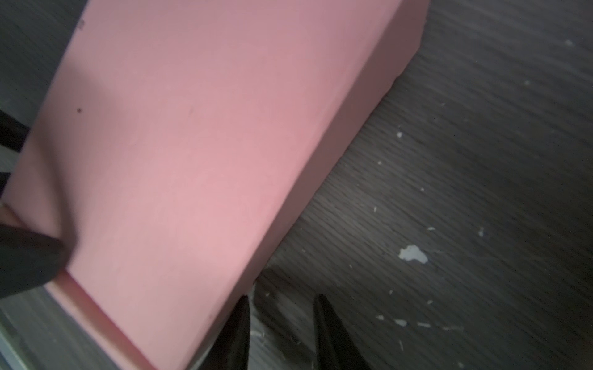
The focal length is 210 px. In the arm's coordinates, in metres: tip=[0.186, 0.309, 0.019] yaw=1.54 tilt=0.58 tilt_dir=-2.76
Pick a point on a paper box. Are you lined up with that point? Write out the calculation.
Paper box: pixel (208, 103)
Going straight down, the gripper lands at: (284, 297)
Gap right in the picture ≈ -0.017 m
Gap up in the picture ≈ 0.077 m
Picture right, in the arm's axes = (cos(yaw), sin(yaw)) = (cos(1.54), sin(1.54)) = (0.031, 1.000)
Picture up, in the arm's axes = (-sin(yaw), cos(yaw)) = (-1.000, 0.031)
Move = gap right · picture right + gap up · picture up = -0.017 · (0.031, 1.000) + 0.077 · (-1.000, 0.031) = (-0.078, -0.015) m
New position = tip + move = (0.186, 0.309) + (-0.078, -0.015) = (0.108, 0.294) m
Length of the move = √((-0.078)² + (-0.015)²) = 0.079 m
Lined up (within 0.02 m)? 0.079 ≥ 0.02, so no
